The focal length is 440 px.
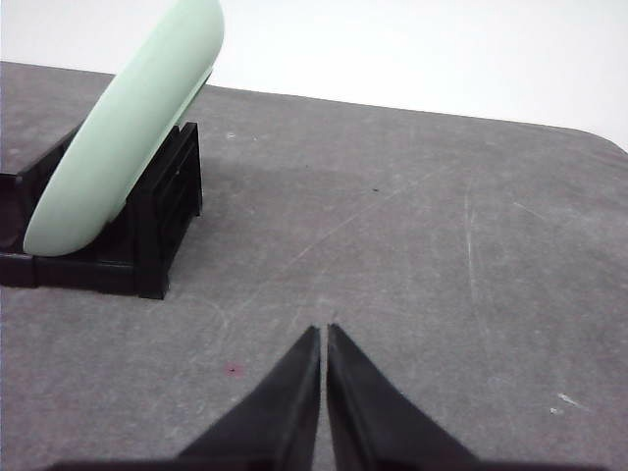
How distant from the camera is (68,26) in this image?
2.143 feet

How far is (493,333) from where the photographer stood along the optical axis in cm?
29.8

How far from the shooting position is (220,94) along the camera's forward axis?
0.656m

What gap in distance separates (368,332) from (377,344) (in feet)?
0.037

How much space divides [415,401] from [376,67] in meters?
0.542

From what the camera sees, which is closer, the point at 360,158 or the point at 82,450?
the point at 82,450

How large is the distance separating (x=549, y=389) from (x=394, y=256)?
0.143m

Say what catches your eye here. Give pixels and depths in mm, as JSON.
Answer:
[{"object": "pale mint-green plate", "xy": [129, 127], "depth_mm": 208}]

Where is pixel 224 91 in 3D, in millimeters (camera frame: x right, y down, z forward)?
(-148, -215, 671)

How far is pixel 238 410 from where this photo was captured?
0.260 ft

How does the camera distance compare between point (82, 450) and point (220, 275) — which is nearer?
point (82, 450)

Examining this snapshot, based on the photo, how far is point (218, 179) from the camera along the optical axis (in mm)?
439

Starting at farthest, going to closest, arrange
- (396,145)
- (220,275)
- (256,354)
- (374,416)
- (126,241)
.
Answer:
(396,145) > (220,275) > (126,241) > (256,354) > (374,416)

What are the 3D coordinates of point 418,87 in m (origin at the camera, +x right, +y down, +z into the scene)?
(0.146, -0.224, 0.679)

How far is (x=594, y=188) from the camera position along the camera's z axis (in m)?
0.515

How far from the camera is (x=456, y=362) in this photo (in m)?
0.273

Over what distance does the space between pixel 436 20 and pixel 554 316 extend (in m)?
0.476

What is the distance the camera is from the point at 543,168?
1.809 ft
